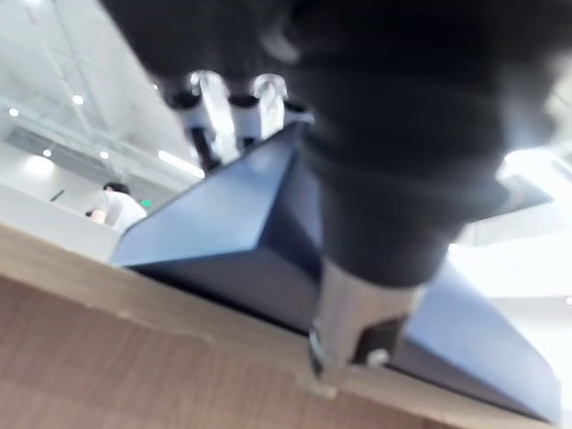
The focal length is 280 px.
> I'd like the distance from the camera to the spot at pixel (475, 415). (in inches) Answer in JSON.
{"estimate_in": 6.1}
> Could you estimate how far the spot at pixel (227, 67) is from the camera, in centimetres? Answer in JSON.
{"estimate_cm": 7.9}
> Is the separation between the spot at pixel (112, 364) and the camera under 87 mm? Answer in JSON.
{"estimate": false}
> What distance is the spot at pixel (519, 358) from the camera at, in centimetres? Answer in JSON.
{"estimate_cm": 16.8}
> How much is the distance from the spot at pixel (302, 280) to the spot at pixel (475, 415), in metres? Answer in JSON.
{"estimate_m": 0.159}
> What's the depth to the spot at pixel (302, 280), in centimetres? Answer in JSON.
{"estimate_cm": 8.4}
